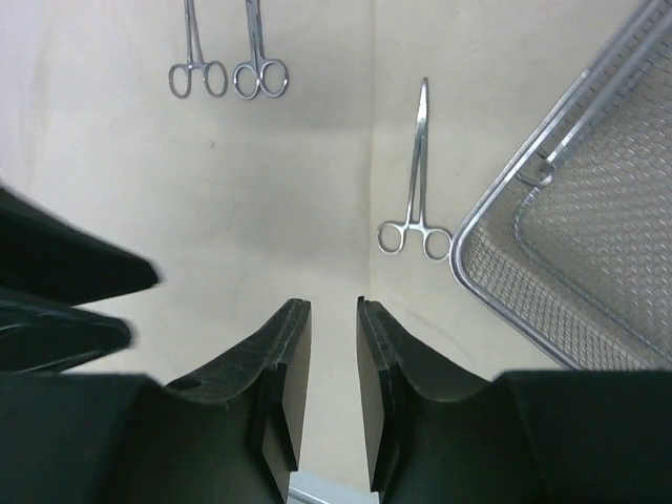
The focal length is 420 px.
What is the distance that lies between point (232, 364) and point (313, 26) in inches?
11.08

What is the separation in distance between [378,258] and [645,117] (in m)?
0.188

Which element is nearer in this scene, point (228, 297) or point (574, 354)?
point (574, 354)

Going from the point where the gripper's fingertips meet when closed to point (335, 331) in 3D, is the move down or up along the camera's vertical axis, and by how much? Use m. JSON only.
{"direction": "down", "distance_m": 0.052}

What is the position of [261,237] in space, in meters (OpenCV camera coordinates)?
(-0.065, -0.011, 0.372)

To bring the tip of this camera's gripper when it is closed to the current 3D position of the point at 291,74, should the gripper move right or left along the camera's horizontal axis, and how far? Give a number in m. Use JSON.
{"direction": "left", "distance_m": 0.030}

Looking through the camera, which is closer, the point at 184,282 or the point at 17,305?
the point at 17,305

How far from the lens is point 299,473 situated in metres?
0.443

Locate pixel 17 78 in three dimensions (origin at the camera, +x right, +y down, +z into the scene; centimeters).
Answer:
(-36.1, -19.7, 46.6)

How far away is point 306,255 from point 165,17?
238 millimetres

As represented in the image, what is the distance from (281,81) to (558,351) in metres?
0.265

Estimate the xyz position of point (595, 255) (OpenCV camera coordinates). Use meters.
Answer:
(0.165, 0.003, 0.257)

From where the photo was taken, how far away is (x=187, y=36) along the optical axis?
1.141 ft

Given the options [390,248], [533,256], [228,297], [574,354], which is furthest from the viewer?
[228,297]

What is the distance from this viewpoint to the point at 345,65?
0.965 ft

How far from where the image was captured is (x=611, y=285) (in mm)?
258

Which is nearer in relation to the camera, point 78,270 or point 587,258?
point 78,270

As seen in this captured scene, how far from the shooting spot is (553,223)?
0.863ft

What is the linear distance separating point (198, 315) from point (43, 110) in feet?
0.962

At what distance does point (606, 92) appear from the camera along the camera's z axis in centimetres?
17.9

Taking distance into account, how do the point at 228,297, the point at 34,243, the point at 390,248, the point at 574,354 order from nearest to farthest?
1. the point at 34,243
2. the point at 574,354
3. the point at 390,248
4. the point at 228,297

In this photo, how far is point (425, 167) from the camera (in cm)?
28.9

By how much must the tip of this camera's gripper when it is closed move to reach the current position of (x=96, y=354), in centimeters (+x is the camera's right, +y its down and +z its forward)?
(-9.0, 2.2, 1.1)

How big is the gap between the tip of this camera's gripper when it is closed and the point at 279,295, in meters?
0.239

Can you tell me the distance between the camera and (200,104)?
36.2cm

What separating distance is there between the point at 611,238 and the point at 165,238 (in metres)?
0.390

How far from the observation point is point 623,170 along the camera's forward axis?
0.782 ft
